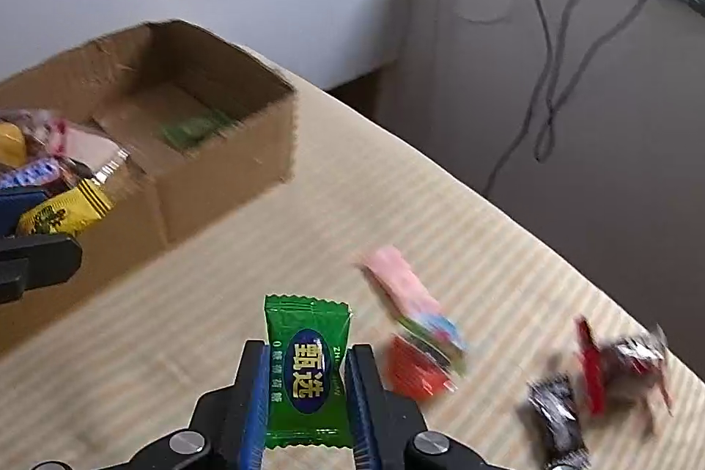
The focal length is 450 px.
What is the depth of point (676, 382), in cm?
20.1
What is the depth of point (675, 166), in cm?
39.0
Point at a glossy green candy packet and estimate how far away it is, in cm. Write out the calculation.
Location: (305, 330)
Edge pixels: (307, 298), (309, 444)
Size in pixels = √((309 - 307)² + (444 - 298)²) = 146 px
Real size ≈ 4.1 cm
Depth = focal length · real size / size in pixels = 450 · 4.1 / 146 = 12.6 cm
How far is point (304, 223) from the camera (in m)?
0.270
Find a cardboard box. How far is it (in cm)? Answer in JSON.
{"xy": [134, 82], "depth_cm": 33.6}
